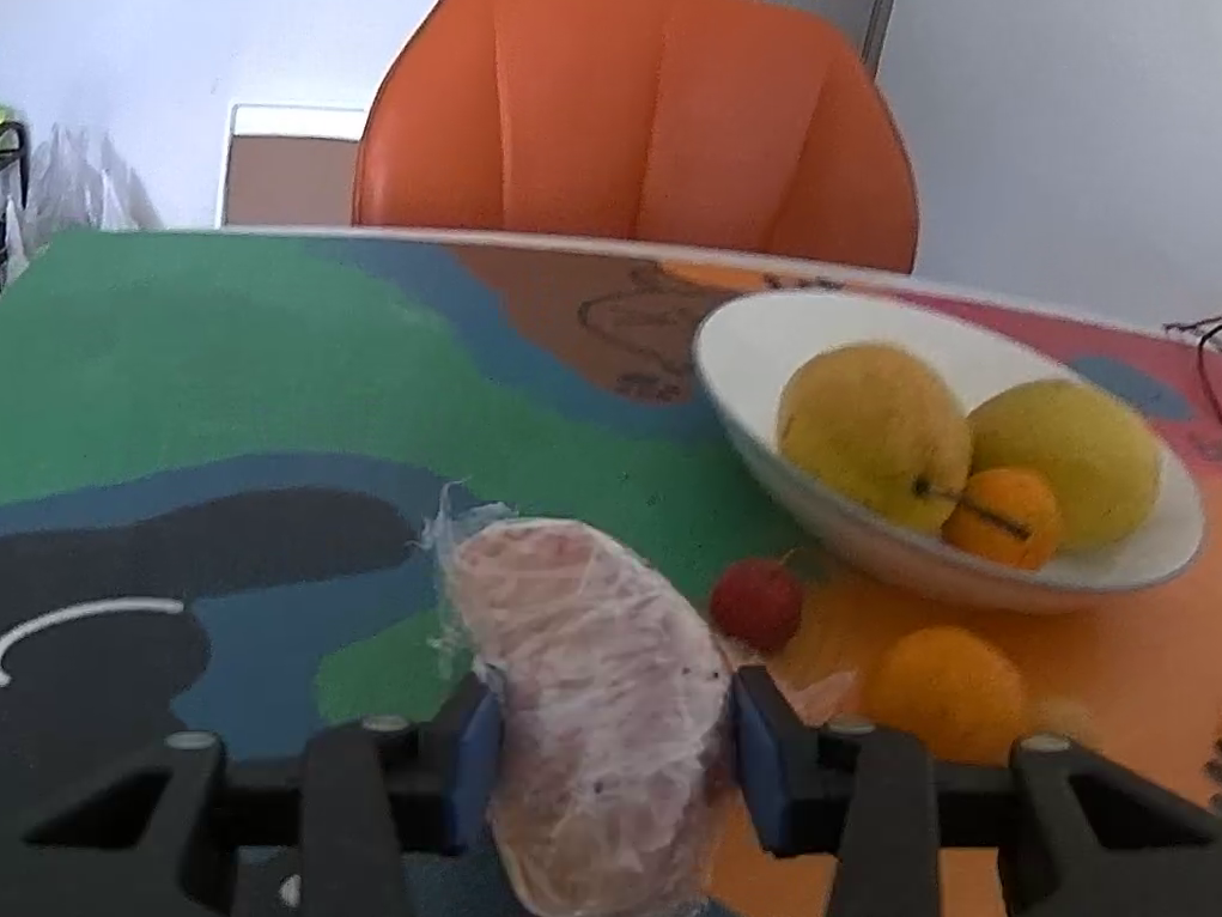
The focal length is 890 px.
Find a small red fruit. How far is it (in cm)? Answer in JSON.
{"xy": [754, 603], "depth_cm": 23.5}
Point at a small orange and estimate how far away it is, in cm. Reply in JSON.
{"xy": [1021, 495], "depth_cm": 25.6}
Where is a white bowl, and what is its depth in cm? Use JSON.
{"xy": [754, 344], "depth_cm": 34.3}
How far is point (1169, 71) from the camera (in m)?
1.023
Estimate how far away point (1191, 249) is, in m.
1.024
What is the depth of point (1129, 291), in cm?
115.2
